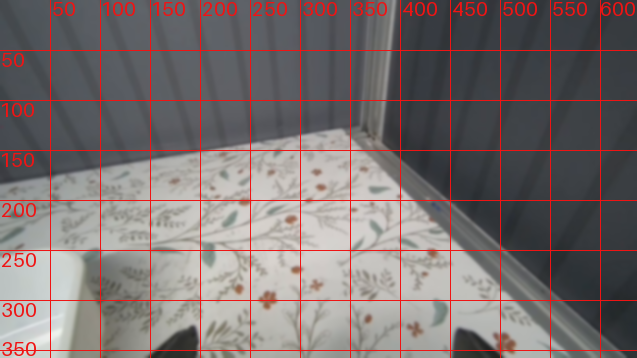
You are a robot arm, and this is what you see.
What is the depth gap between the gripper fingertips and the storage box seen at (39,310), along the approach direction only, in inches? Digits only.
3.8
